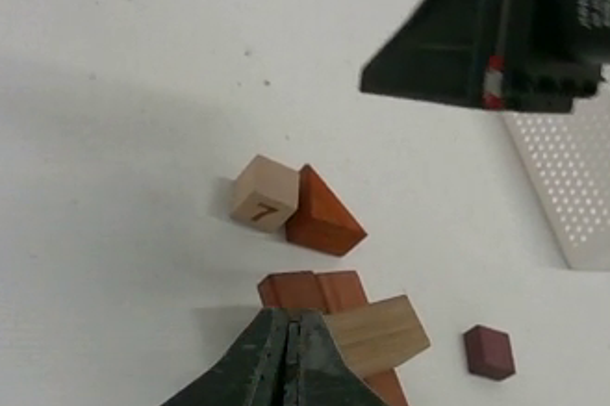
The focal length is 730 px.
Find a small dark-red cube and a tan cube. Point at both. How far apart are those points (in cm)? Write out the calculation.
Small dark-red cube: pixel (486, 345), depth ≈ 46.9 cm
Tan cube: pixel (267, 186), depth ≈ 40.9 cm
Difference across the image ≈ 16.9 cm
Depth difference = 46.9 - 40.9 = 6.0 cm
Total distance = √(difference across the image² + depth difference²) = √(16.9² + 6.0²) = 17.9 cm
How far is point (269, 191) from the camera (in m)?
0.407
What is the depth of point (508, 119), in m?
0.651
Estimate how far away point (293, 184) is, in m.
0.421
